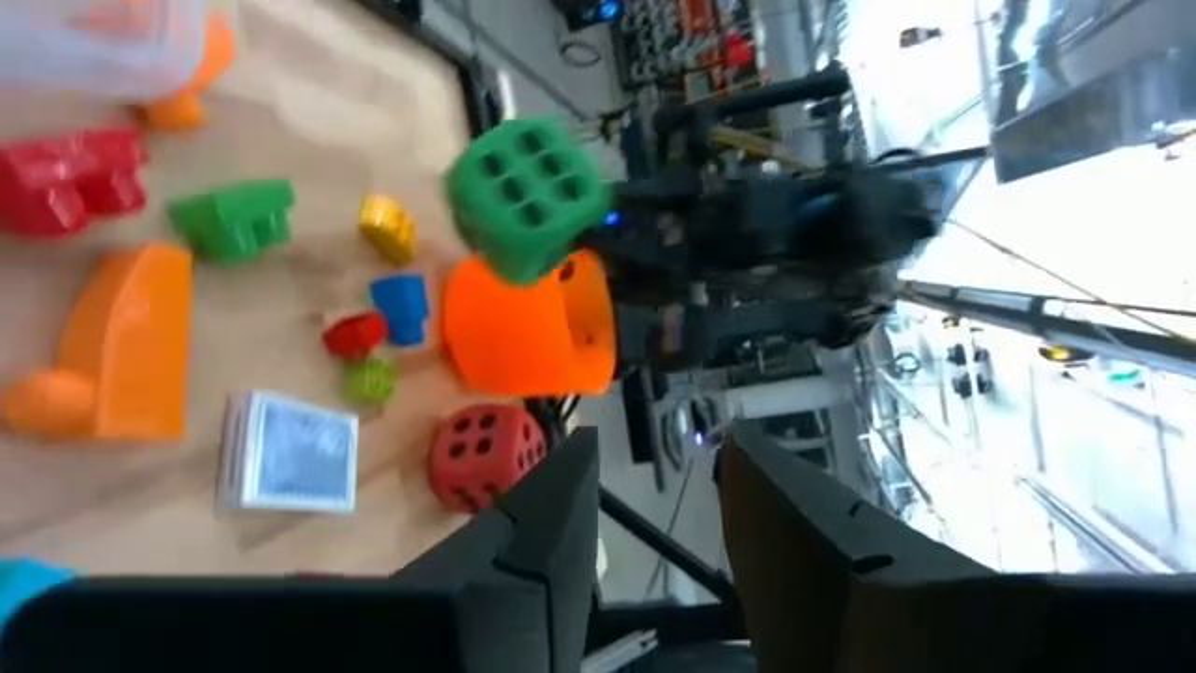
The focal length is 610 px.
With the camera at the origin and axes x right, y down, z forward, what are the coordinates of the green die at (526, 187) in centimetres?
-4.5, -9.1, 35.6
